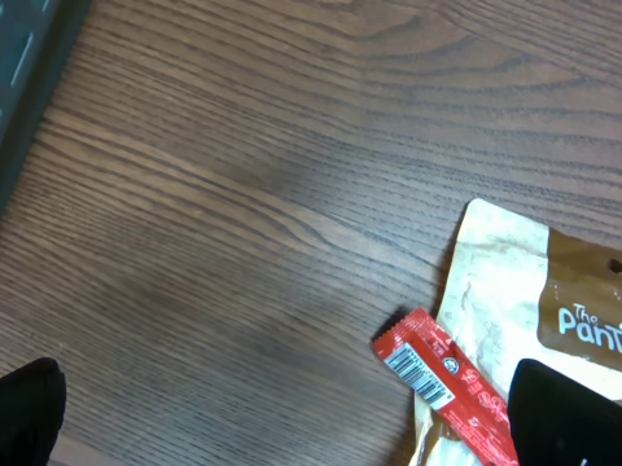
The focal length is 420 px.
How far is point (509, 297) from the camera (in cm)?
20.2
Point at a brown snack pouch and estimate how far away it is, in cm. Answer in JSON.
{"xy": [572, 322], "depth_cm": 19.7}
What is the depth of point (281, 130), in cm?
22.7
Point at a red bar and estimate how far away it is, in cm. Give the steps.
Position in the image: (434, 381)
Edge pixels: (436, 412), (478, 371)
Size in the image = sqrt((478 - 436)^2 + (412 - 371)^2) = 59 px
Physical size ≈ 2.8 cm
Depth = focal length * physical size / size in the image = 420 * 2.8 / 59 = 19.9 cm
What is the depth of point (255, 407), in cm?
21.9
